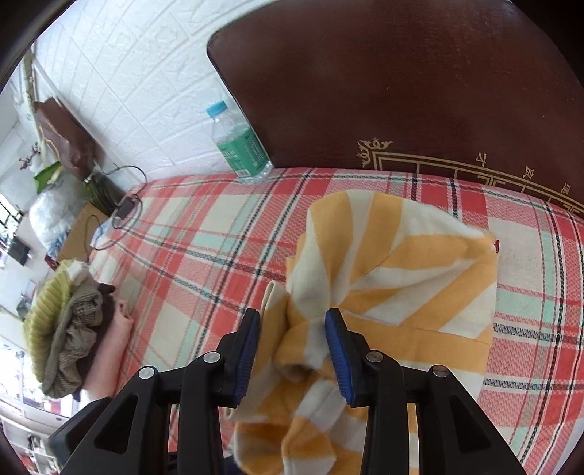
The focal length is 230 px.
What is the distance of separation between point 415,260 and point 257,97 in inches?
10.99

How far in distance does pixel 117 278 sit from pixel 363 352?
570 millimetres

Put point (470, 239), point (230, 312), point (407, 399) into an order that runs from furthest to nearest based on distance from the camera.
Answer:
point (230, 312) → point (470, 239) → point (407, 399)

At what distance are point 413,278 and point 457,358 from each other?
0.077 m

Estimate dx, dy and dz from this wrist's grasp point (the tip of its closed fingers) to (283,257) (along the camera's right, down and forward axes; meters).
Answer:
(-0.012, -0.035, 0.131)

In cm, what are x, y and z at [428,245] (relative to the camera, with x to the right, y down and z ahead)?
(11.1, -0.8, 16.2)

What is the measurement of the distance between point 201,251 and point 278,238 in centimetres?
13.6

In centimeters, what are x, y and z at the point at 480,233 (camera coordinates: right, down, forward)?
(17.3, -2.1, 15.4)

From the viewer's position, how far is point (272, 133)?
0.306 m

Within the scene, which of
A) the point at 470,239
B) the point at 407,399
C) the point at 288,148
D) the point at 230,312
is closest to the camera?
the point at 407,399

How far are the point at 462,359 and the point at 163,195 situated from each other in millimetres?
670

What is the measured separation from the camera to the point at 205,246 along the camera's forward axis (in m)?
0.333

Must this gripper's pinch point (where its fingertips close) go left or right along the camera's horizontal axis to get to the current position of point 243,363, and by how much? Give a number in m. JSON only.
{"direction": "left", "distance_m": 0.020}

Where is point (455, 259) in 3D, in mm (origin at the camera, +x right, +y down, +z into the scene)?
(139, 3, 156)

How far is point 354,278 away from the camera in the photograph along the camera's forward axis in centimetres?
17.1

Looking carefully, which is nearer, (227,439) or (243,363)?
(243,363)

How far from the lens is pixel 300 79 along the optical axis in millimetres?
208

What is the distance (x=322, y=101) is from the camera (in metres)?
0.226

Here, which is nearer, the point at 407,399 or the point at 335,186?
the point at 407,399

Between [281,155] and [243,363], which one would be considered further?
[281,155]

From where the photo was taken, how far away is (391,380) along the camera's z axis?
63mm

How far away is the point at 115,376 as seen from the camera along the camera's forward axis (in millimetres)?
262

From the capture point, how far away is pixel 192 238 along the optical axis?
361 millimetres

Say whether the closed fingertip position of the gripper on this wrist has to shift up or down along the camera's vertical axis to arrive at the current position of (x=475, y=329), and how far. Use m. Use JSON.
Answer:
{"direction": "down", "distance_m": 0.023}

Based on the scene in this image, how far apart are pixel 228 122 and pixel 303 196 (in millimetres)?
169

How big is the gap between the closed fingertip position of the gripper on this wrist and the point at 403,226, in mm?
113

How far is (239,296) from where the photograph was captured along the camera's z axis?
259mm
